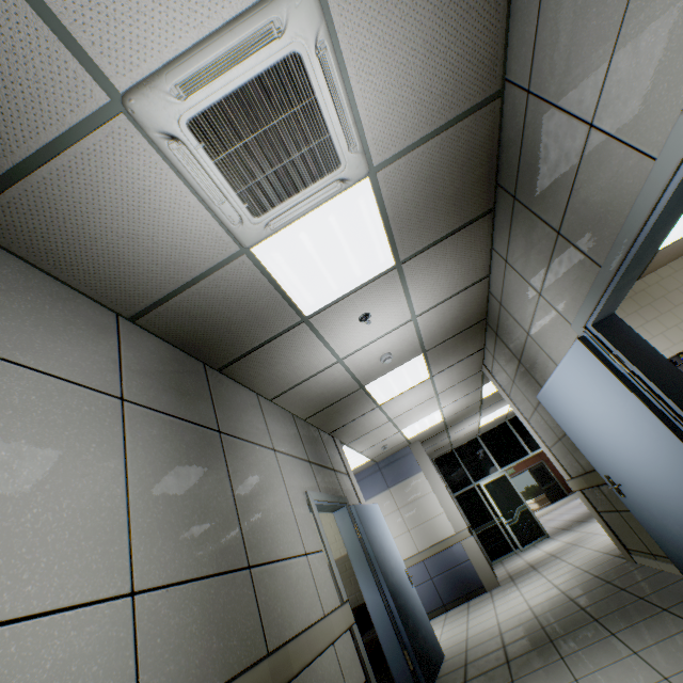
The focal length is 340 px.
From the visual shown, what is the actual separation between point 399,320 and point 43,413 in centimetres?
315

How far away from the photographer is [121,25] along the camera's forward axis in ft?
4.44

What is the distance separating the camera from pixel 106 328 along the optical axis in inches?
86.8

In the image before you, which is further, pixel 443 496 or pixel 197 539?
pixel 443 496

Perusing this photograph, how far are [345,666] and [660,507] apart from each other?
2876mm

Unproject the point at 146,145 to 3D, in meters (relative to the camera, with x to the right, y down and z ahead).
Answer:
(-0.96, -0.97, 1.69)

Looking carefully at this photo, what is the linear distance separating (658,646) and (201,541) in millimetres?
3467

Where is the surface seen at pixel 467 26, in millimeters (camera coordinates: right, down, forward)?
(684, -1706, 1848)

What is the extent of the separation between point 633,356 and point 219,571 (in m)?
3.16

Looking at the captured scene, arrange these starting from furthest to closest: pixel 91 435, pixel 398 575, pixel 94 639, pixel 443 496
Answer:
pixel 443 496 → pixel 398 575 → pixel 91 435 → pixel 94 639

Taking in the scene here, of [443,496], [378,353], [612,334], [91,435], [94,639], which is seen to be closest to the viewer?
[94,639]

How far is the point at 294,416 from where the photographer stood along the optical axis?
4.70 meters

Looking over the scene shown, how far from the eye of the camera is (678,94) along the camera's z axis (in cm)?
138

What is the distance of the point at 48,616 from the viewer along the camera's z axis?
1.18 meters

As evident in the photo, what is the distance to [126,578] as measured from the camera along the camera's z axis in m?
1.49

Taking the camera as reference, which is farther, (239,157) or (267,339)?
(267,339)

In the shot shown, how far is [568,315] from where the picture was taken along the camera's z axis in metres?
2.93

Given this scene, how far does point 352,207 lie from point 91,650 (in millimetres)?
2609

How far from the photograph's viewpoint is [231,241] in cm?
228

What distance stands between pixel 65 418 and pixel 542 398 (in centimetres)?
425

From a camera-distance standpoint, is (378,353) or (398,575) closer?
(378,353)

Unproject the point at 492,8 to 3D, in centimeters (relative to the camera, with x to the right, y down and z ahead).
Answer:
(81, -178, 183)

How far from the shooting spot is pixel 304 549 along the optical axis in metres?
3.05
